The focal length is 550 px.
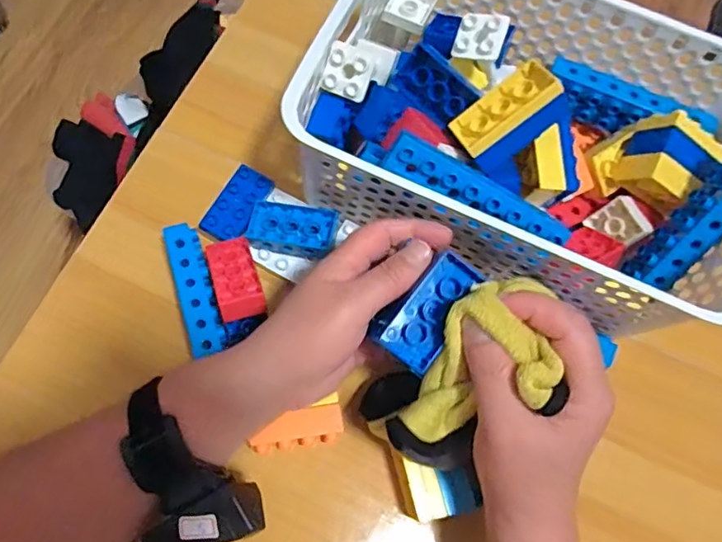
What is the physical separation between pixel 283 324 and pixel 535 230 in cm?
17.4

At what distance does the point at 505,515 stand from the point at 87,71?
110.6 centimetres

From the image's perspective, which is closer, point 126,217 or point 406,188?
point 406,188

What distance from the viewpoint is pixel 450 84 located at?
397 millimetres

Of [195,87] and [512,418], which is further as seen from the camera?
[195,87]

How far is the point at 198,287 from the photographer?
0.380 m

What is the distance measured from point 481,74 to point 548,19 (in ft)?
0.219

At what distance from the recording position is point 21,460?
29.5 centimetres

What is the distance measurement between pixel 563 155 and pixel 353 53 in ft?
0.513

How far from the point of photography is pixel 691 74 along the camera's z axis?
440 mm

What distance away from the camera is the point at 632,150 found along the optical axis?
436 millimetres

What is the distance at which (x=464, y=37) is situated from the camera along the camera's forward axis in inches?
15.79

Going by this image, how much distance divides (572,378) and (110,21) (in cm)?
116.6

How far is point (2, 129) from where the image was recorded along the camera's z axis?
97.6cm

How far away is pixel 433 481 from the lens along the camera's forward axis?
0.357m

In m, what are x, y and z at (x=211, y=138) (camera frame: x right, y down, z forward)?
(-0.133, -0.116, 0.477)

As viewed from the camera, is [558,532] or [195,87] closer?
[558,532]

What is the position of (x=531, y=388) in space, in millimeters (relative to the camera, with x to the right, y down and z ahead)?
(81, 58, 274)

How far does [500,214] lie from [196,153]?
0.262 metres

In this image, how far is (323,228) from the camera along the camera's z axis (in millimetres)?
405

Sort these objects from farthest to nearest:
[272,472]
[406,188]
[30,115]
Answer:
[30,115]
[272,472]
[406,188]

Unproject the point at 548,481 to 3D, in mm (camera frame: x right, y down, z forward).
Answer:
(96, 110, 292)

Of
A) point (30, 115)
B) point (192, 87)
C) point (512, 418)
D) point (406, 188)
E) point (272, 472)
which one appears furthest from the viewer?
point (30, 115)
